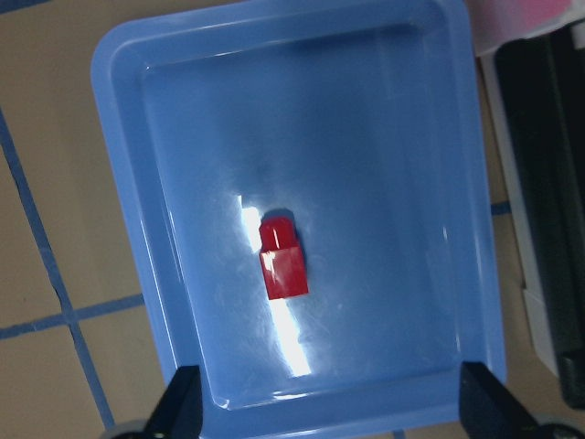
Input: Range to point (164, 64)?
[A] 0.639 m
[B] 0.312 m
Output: [B]
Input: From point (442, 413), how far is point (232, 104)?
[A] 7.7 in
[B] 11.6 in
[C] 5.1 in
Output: [B]
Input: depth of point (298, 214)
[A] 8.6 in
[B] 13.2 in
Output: [B]
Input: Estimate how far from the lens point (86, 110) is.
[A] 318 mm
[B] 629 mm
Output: [A]
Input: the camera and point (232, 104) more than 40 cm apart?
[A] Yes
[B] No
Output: [B]
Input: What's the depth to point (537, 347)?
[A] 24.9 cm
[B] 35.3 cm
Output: [B]
